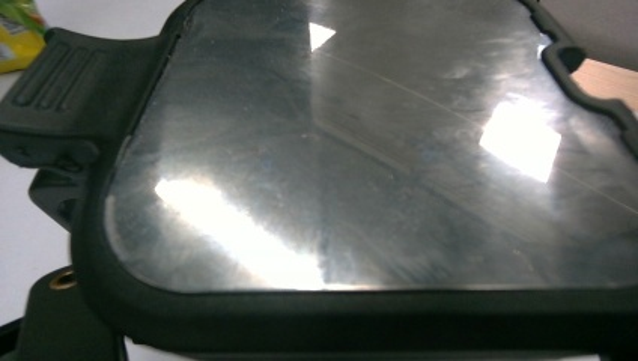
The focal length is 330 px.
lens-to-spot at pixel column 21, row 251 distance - 6.4 in.
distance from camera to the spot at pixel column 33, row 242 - 6.5 in.
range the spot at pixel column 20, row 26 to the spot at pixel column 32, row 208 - 5.8 in.
